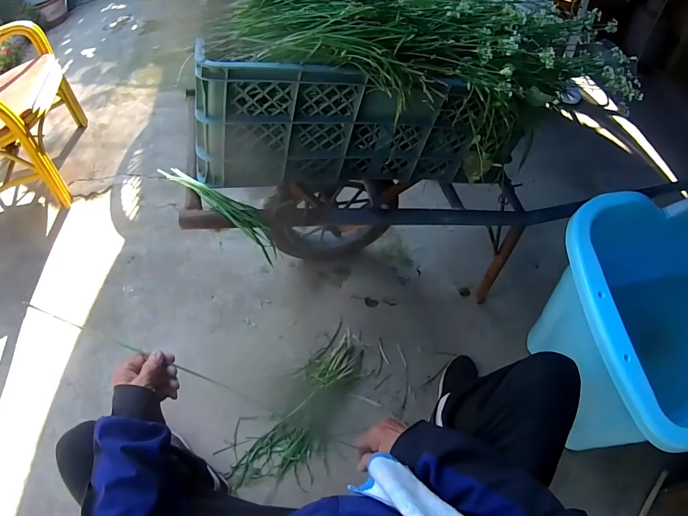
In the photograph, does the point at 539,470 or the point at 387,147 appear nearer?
the point at 539,470

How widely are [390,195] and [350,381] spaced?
0.48m

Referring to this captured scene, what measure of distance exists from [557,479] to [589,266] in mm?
589

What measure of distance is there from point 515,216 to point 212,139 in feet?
2.11

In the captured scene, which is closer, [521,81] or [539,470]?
[539,470]

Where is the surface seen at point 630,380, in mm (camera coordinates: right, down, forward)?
(469, 197, 523)

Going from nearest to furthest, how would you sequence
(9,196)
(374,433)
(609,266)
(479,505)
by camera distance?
(479,505) < (374,433) < (9,196) < (609,266)

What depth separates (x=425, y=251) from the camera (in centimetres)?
128.7

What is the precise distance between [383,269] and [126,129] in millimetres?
1289

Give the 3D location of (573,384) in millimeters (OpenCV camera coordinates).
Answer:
(347, 189, 523)

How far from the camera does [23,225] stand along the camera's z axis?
1.24 meters

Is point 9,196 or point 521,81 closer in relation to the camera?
point 521,81

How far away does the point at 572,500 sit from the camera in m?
0.77

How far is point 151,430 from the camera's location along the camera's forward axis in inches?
16.26

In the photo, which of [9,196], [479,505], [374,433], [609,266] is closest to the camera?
[479,505]

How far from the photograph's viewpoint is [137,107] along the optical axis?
1668 millimetres

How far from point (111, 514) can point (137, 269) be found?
38.04 inches

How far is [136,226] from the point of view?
4.223 ft

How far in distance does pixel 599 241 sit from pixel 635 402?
1.69 metres

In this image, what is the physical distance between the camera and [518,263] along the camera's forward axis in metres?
1.20

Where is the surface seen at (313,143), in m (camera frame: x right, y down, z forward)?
(-0.052, -0.198, 0.685)

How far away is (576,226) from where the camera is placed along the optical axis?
0.70m

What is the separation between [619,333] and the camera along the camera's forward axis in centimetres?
56.5
